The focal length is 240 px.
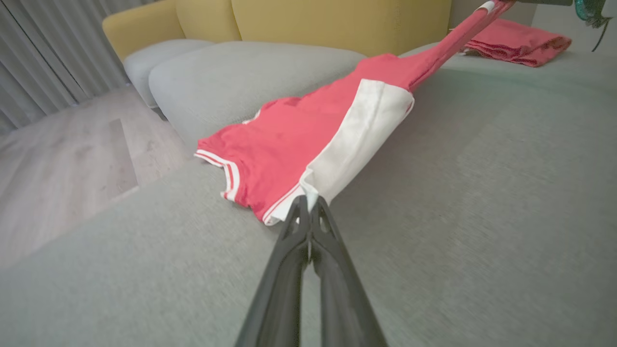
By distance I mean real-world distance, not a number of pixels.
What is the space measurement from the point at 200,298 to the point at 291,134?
21.0cm

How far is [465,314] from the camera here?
13.3cm

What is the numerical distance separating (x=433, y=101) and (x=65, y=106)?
11.714ft

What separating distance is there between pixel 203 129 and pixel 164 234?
400 mm

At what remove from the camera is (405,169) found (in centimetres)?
22.4

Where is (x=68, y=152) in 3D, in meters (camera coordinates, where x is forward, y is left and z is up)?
(1.442, 1.545, 0.205)

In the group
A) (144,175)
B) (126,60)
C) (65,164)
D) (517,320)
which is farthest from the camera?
(126,60)

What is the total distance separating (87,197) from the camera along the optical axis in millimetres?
998

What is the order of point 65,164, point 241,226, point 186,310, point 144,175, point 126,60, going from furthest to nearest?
point 126,60, point 65,164, point 144,175, point 241,226, point 186,310

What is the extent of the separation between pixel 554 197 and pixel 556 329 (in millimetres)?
109

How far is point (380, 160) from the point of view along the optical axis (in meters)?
0.24

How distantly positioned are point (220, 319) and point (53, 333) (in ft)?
0.48

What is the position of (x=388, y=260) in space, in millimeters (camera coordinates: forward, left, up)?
(163, -55, -53)

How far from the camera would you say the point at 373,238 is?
0.18 m

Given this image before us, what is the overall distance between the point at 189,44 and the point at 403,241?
77.70 inches

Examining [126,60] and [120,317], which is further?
[126,60]

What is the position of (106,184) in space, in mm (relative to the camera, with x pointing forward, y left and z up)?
(1055, 932, -2)

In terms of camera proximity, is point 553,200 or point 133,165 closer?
point 553,200

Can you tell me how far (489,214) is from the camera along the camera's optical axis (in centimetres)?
17.6

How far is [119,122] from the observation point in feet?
5.52

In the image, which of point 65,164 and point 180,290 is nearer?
point 180,290

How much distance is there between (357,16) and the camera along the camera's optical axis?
28.50 inches

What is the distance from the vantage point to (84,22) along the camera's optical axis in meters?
2.23
